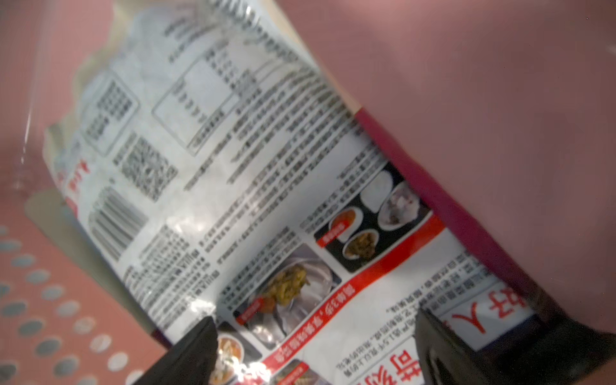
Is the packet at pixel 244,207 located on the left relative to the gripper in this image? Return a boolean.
true
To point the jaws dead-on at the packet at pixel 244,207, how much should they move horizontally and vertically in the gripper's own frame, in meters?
left 0.026 meters and up 0.048 meters
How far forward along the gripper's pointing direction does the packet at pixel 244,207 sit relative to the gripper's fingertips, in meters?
0.010 meters
